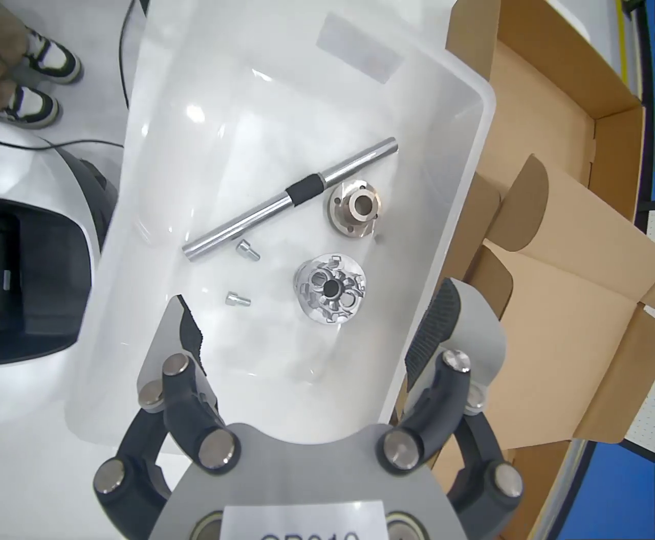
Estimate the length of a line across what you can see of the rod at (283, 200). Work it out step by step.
Physical size ≈ 23.0 cm
Endpoints: (186, 255), (395, 139)
Size in the image = √((395 − 186)² + (255 − 139)²) = 239 px
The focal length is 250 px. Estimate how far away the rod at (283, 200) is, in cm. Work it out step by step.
Depth = focal length × physical size ÷ size in the image = 250 × 23.0 ÷ 239 = 24.1 cm
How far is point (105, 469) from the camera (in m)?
0.06
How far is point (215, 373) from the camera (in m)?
0.23
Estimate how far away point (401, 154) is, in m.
0.25
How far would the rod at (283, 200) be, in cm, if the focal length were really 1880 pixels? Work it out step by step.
Depth = focal length × physical size ÷ size in the image = 1880 × 23.0 ÷ 239 = 180.9 cm
